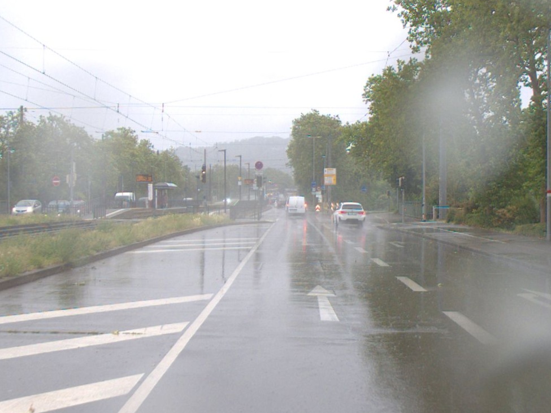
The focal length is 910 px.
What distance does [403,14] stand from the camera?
47579mm

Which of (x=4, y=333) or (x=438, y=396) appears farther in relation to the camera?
(x=4, y=333)

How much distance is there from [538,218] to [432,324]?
97.5ft

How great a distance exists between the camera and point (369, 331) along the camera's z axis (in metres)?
11.0

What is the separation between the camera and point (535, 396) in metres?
7.21

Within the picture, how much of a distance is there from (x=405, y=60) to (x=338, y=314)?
3533cm

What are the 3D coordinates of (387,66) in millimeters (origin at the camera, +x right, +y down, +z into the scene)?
(5630, -6716, 45675)

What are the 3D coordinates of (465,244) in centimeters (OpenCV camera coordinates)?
(651, 124, 3092)

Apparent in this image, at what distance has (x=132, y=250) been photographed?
25.5 m

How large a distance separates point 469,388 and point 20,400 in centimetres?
354

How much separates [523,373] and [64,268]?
12299mm

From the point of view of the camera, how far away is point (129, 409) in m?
6.77

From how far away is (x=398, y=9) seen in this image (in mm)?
48042

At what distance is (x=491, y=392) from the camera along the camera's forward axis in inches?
289

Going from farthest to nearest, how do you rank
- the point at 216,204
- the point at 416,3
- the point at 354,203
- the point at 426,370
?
the point at 216,204 > the point at 354,203 > the point at 416,3 > the point at 426,370

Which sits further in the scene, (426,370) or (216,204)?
(216,204)

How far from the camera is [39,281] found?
1630cm

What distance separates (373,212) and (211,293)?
40.0m

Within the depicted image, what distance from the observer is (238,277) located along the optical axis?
17939 millimetres

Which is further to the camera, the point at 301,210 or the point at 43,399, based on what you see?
the point at 301,210

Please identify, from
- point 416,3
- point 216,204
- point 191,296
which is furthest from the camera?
point 216,204

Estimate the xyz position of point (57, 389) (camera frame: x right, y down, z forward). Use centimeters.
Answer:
(-174, 140, 746)

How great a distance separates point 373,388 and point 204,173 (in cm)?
5444
